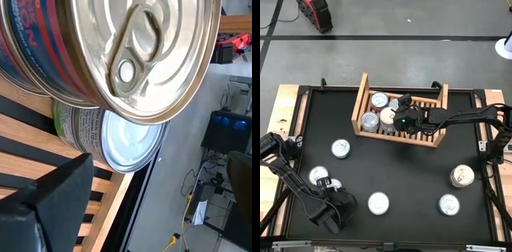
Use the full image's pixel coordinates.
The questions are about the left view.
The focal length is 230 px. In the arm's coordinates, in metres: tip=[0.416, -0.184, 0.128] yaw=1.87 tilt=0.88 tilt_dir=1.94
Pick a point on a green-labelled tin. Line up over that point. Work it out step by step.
Green-labelled tin: pixel (101, 133)
Where the gripper would land: (31, 119)
Error right in the picture ≈ 0.018 m
Error up in the picture ≈ -0.002 m
Picture right, in the arm's axes = (cos(yaw), sin(yaw)) = (cos(1.87), sin(1.87)) = (-0.295, 0.956)
Picture up, in the arm's axes = (-sin(yaw), cos(yaw)) = (-0.956, -0.295)
Move = error right · picture right + error up · picture up = 0.018 · (-0.295, 0.956) + (-0.002) · (-0.956, -0.295) = (-0.003, 0.018) m
New position = tip + move = (0.416, -0.184) + (-0.003, 0.018) = (0.413, -0.166) m
Distance to move = √((-0.003)² + 0.018²) = 0.018 m
Lined up before moving (within 0.02 m)? 0.018 < 0.02, so yes
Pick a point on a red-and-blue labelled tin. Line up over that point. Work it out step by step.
Red-and-blue labelled tin: pixel (115, 48)
Where the gripper would land: (31, 119)
Error right in the picture ≈ -0.027 m (measured in the arm's xy plane; from this camera angle, the point appears right of the landing spot)
Error up in the picture ≈ 0.052 m
Picture right, in the arm's axes = (cos(yaw), sin(yaw)) = (cos(1.87), sin(1.87)) = (-0.295, 0.956)
Picture up, in the arm's axes = (-sin(yaw), cos(yaw)) = (-0.956, -0.295)
Move = error right · picture right + error up · picture up = -0.027 · (-0.295, 0.956) + 0.052 · (-0.956, -0.295) = (-0.042, -0.041) m
New position = tip + move = (0.416, -0.184) + (-0.042, -0.041) = (0.374, -0.225) m
Distance to move = √((-0.042)² + (-0.041)²) = 0.059 m
Lined up before moving (within 0.02 m)? 0.059 ≥ 0.02, so no
